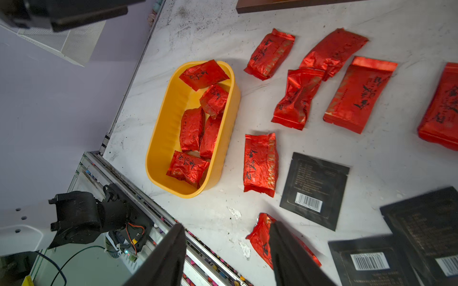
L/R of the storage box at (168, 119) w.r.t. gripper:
left
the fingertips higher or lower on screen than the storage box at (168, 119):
lower
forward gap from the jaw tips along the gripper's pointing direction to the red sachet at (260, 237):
10 centimetres
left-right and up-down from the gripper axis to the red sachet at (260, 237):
5 centimetres to the right, 15 centimetres down
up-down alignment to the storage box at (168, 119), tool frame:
4 centimetres down
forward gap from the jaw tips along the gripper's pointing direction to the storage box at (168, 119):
28 centimetres
